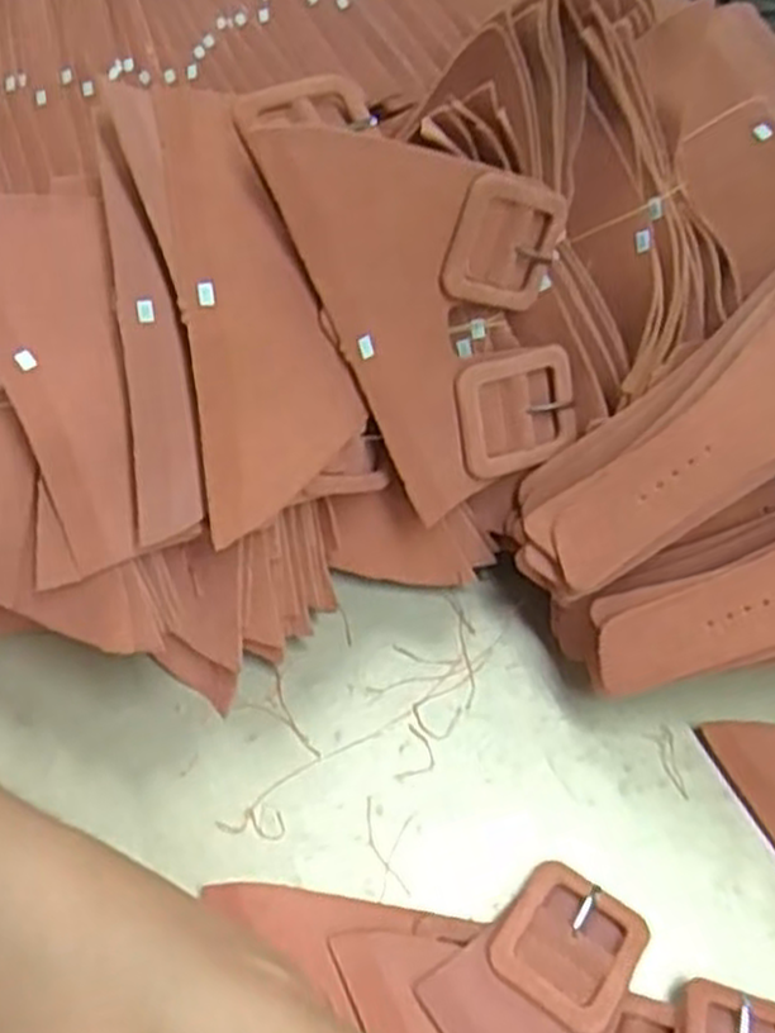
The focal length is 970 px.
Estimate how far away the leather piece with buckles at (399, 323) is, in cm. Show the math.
Endpoints: (262, 128), (440, 519)
Actual span ~ 16.4 cm
Span in the image = sqrt((440 - 262)**2 + (519 - 128)**2) = 430 px
Depth = focal length * actual span / span in the image = 970 * 16.4 / 430 = 37.0 cm
